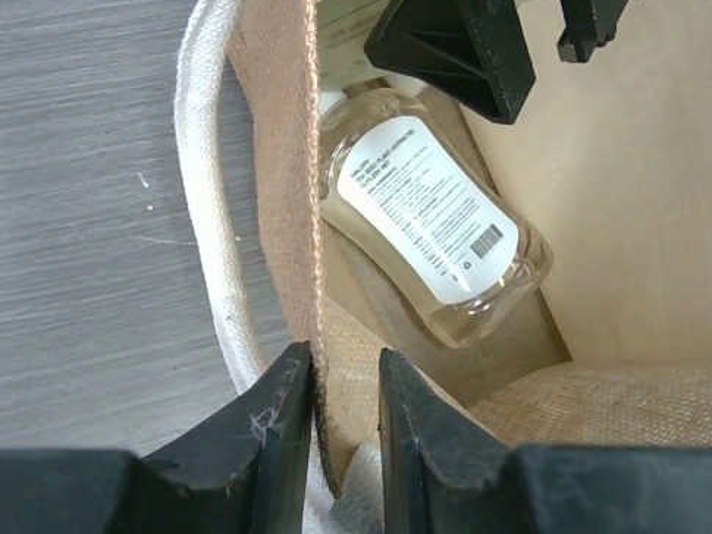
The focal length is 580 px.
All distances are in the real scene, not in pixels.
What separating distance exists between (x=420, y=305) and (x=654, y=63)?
0.172 meters

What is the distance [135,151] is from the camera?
1.157 feet

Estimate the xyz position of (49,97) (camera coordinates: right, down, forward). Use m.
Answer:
(-0.184, -0.102, 0.347)

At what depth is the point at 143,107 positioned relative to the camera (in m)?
0.356

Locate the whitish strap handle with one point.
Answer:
(204, 200)

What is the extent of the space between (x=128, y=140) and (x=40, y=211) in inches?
2.63

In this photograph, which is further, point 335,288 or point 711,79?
point 335,288

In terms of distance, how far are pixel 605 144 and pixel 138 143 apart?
27.0 centimetres

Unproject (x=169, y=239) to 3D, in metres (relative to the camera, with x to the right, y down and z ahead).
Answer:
(-0.113, -0.016, 0.351)

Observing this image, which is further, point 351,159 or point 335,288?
point 335,288

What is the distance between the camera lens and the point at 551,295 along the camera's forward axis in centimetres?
38.4

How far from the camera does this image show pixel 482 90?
8.71 inches

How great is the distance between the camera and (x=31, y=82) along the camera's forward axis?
0.346m

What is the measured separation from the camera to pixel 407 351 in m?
0.371

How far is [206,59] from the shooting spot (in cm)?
14.7

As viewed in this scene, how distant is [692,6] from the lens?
255 millimetres

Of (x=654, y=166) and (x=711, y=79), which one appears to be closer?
(x=711, y=79)

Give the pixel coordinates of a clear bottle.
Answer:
(432, 223)

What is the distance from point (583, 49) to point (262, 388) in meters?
0.155
